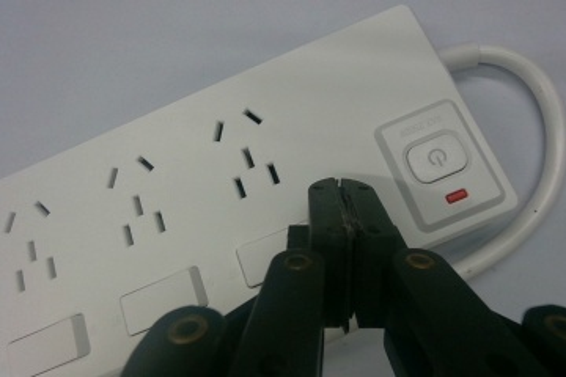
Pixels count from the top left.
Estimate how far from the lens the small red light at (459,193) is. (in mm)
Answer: 107 mm
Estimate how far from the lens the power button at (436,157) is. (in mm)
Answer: 110 mm
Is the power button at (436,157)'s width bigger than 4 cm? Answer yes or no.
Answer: No
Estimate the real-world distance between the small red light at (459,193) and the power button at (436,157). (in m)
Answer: 0.014 m
